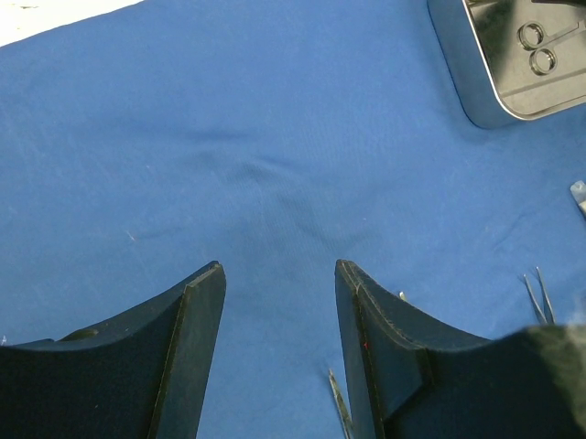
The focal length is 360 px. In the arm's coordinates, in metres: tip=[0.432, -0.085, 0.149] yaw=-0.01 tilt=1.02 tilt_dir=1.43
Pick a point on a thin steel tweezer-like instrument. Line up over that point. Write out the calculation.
Thin steel tweezer-like instrument: at (544, 313)
Spot straight below the gripper: (251, 270)
Error right in the image ~ 0.262 m
Error up in the image ~ -0.038 m
Image right, in the arm's axes = (cos(yaw), sin(yaw)) = (cos(-0.01), sin(-0.01)) = (1.000, -0.010)
Image up, in the arm's axes = (-sin(yaw), cos(yaw)) = (0.010, 1.000)
Move = error right * image right + error up * image up = 0.262 * (1.000, -0.010) + (-0.038) * (0.010, 1.000) = (0.262, -0.041) m
New position = tip + move = (0.432, -0.085) + (0.262, -0.041) = (0.694, -0.126) m
Distance to move = sqrt(0.262**2 + (-0.041)**2) = 0.265 m
Already lined up (within 0.02 m)? 0.265 >= 0.02, so no
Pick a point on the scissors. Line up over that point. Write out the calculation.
Scissors: at (534, 37)
Spot straight below the gripper: (251, 270)
Error right in the image ~ 0.271 m
Error up in the image ~ 0.226 m
Image right, in the arm's axes = (cos(yaw), sin(yaw)) = (cos(-0.01), sin(-0.01)) = (1.000, -0.010)
Image up, in the arm's axes = (-sin(yaw), cos(yaw)) = (0.010, 1.000)
Move = error right * image right + error up * image up = 0.271 * (1.000, -0.010) + 0.226 * (0.010, 1.000) = (0.273, 0.223) m
New position = tip + move = (0.432, -0.085) + (0.273, 0.223) = (0.705, 0.138) m
Distance to move = sqrt(0.273**2 + 0.223**2) = 0.353 m
Already lined up (within 0.02 m)? 0.353 >= 0.02, so no
